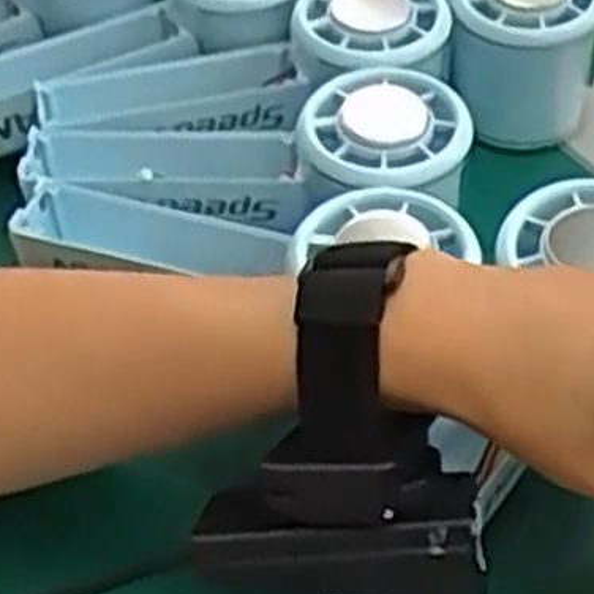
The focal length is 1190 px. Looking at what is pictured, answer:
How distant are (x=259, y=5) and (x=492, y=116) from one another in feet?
0.32

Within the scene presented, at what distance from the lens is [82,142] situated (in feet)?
1.41

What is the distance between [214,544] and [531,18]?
238mm

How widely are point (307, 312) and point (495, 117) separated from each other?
0.629 ft

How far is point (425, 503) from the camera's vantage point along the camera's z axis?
11.21 inches

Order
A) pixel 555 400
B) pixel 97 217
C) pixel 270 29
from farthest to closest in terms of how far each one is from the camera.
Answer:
1. pixel 270 29
2. pixel 97 217
3. pixel 555 400

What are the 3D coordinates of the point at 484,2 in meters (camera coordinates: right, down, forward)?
(0.069, -0.108, 0.436)

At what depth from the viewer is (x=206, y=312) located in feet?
1.02

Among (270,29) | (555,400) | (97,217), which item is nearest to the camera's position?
(555,400)

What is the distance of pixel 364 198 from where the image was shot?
37.2 cm

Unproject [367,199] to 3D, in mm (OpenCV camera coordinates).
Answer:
(22, -30, 372)

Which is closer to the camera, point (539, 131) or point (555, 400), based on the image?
point (555, 400)

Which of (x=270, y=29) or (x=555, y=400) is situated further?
(x=270, y=29)

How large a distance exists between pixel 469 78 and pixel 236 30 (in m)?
0.09

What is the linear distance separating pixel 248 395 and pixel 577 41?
213 mm

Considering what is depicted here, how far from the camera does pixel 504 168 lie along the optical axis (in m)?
0.47

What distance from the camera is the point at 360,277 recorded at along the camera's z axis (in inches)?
11.63

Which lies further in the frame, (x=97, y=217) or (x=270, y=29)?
(x=270, y=29)

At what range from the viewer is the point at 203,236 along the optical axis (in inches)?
15.68

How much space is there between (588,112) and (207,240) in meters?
0.18

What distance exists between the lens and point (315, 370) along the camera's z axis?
0.30 metres

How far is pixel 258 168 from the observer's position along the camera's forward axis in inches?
16.33

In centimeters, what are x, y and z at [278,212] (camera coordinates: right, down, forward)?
(-0.6, -2.9, 41.4)
